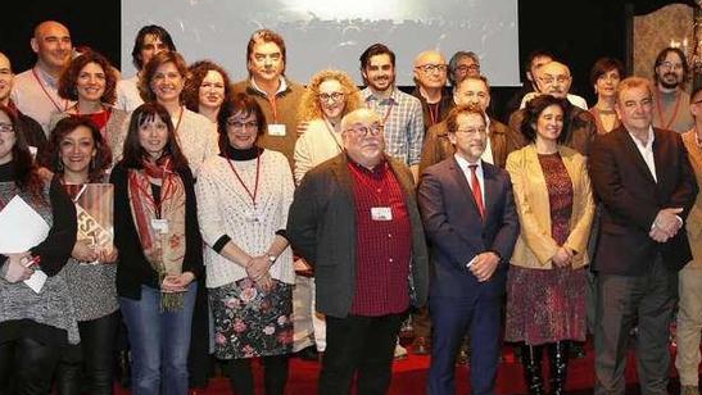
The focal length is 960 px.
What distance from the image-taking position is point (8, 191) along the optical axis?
3716mm

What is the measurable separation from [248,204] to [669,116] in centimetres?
294

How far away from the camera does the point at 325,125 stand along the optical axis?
4.93 m

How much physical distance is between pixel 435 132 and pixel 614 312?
1256 millimetres

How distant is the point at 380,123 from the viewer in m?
4.13

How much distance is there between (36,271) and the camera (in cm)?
366

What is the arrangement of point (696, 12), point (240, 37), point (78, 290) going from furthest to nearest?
point (696, 12) > point (240, 37) > point (78, 290)

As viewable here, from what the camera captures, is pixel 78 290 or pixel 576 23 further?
pixel 576 23

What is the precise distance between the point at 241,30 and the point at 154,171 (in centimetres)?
350

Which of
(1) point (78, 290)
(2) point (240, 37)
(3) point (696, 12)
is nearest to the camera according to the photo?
(1) point (78, 290)

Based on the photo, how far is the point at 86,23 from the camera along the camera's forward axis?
23.9ft

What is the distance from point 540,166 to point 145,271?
6.20 feet

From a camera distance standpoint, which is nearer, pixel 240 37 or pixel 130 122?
pixel 130 122

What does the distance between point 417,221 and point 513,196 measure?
1.81ft

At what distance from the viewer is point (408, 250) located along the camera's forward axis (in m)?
4.16

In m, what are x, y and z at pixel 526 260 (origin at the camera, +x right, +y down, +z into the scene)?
(0.84, 0.30, 4.56)

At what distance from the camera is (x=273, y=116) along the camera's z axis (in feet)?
17.1

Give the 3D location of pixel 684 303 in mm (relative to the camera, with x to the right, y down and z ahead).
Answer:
(1704, 540, 4838)

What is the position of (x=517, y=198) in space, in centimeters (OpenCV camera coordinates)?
(79, 0, 454)

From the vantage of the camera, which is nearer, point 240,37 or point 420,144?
point 420,144

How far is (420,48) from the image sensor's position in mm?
7666

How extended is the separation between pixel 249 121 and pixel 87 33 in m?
3.55

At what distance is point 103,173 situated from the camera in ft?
13.4
